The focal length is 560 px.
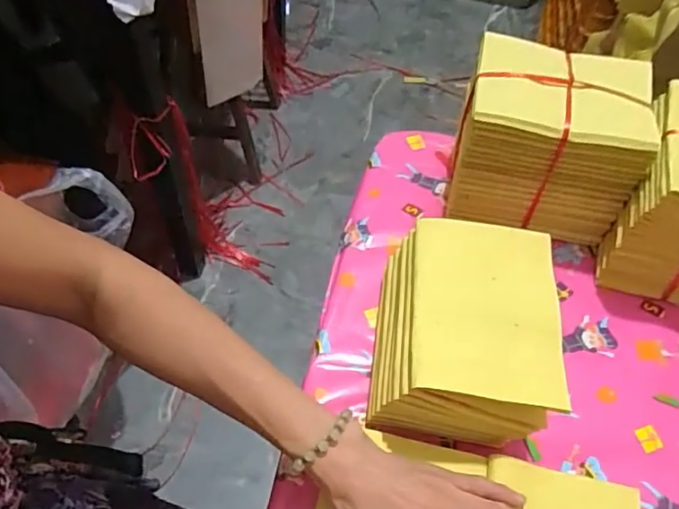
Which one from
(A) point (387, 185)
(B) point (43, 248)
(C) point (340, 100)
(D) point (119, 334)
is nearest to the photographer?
(B) point (43, 248)

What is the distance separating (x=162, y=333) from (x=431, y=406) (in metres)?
0.202

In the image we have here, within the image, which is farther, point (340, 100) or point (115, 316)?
point (340, 100)

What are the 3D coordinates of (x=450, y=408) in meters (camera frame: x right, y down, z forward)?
(0.082, 0.116, 0.408)

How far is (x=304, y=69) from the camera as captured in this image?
77.88 inches

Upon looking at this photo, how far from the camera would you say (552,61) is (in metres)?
0.549

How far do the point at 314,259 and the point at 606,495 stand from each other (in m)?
1.139

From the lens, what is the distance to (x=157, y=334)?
14.91 inches

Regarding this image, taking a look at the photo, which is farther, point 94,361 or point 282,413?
point 94,361

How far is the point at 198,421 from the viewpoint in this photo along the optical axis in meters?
1.232

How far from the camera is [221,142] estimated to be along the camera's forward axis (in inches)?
69.24

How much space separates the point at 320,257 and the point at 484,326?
1.102 meters

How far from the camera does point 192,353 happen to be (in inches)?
14.91

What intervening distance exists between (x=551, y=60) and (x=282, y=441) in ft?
1.389

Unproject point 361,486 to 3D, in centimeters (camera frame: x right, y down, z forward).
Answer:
(1.4, 15.9, 36.6)

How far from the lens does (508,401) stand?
38.9cm

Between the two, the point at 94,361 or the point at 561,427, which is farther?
the point at 94,361

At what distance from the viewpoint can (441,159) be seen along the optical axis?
0.672 meters

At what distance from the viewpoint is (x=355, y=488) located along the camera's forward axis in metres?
0.364

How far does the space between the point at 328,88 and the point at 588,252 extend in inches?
57.97

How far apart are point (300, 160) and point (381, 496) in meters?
1.409

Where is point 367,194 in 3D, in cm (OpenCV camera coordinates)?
(2.9, -6.2, 63.0)

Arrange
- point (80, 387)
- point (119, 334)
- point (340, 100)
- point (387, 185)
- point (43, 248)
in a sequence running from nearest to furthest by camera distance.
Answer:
point (43, 248), point (119, 334), point (387, 185), point (80, 387), point (340, 100)
